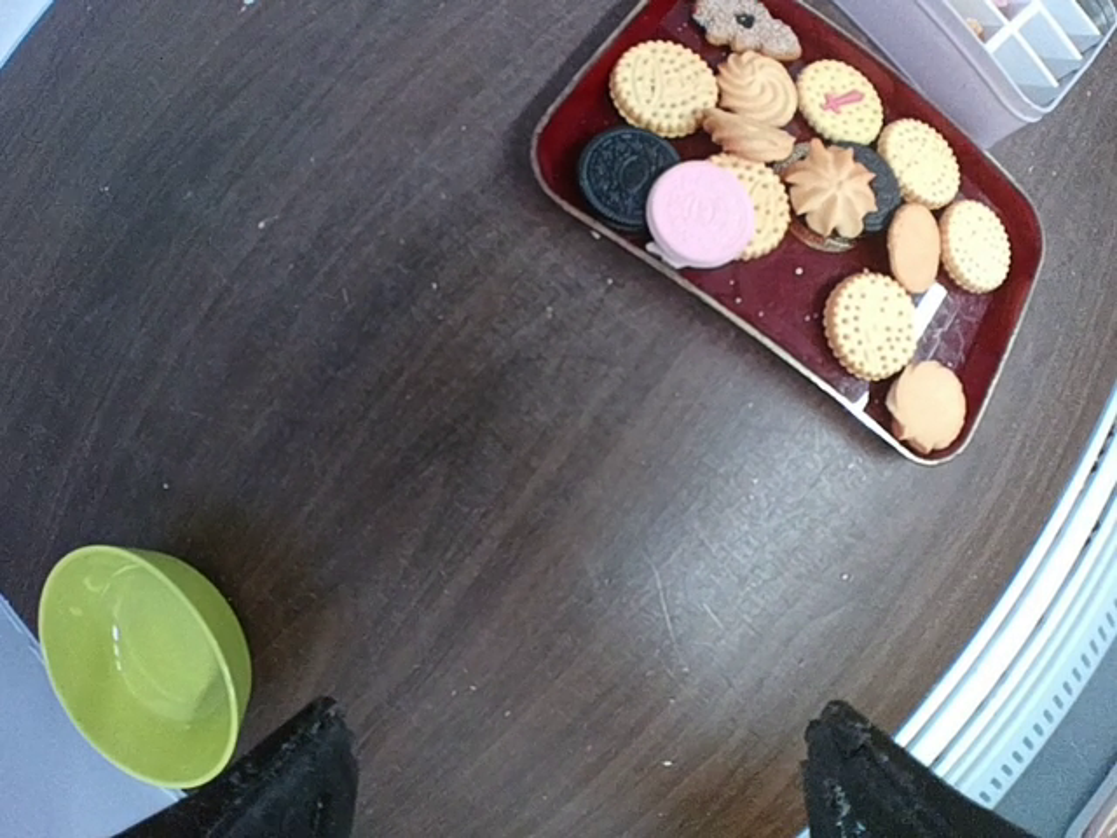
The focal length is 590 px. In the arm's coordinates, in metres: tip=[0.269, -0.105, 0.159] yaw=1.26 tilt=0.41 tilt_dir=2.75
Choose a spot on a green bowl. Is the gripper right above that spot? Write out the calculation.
Green bowl: at (145, 650)
Spot straight below the gripper: (566, 558)
Gap right in the picture ≈ -0.206 m
Gap up in the picture ≈ -0.053 m
Picture right, in the arm's axes = (cos(yaw), sin(yaw)) = (cos(1.26), sin(1.26)) = (0.306, 0.952)
Picture up, in the arm's axes = (-sin(yaw), cos(yaw)) = (-0.952, 0.306)
Move = gap right · picture right + gap up · picture up = -0.206 · (0.306, 0.952) + (-0.053) · (-0.952, 0.306) = (-0.013, -0.212) m
New position = tip + move = (0.269, -0.105) + (-0.013, -0.212) = (0.256, -0.317) m
Length of the move = √((-0.013)² + (-0.212)²) = 0.212 m
Lined up (within 0.02 m)? 0.212 ≥ 0.02, so no
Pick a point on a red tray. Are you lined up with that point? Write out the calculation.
Red tray: at (774, 295)
Spot straight below the gripper: (566, 558)
Gap right in the picture ≈ 0.090 m
Gap up in the picture ≈ 0.114 m
Picture right, in the arm's axes = (cos(yaw), sin(yaw)) = (cos(1.26), sin(1.26)) = (0.306, 0.952)
Picture up, in the arm's axes = (-sin(yaw), cos(yaw)) = (-0.952, 0.306)
Move = gap right · picture right + gap up · picture up = 0.090 · (0.306, 0.952) + 0.114 · (-0.952, 0.306) = (-0.081, 0.121) m
New position = tip + move = (0.269, -0.105) + (-0.081, 0.121) = (0.188, 0.016) m
Length of the move = √((-0.081)² + 0.121²) = 0.146 m
Lined up (within 0.02 m)? 0.146 ≥ 0.02, so no
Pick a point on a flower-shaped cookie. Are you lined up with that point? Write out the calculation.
Flower-shaped cookie: at (831, 192)
Spot straight below the gripper: (566, 558)
Gap right in the picture ≈ 0.112 m
Gap up in the picture ≈ 0.157 m
Picture right, in the arm's axes = (cos(yaw), sin(yaw)) = (cos(1.26), sin(1.26)) = (0.306, 0.952)
Picture up, in the arm's axes = (-sin(yaw), cos(yaw)) = (-0.952, 0.306)
Move = gap right · picture right + gap up · picture up = 0.112 · (0.306, 0.952) + 0.157 · (-0.952, 0.306) = (-0.115, 0.155) m
New position = tip + move = (0.269, -0.105) + (-0.115, 0.155) = (0.154, 0.050) m
Length of the move = √((-0.115)² + 0.155²) = 0.193 m
Lined up (within 0.02 m)? 0.193 ≥ 0.02, so no
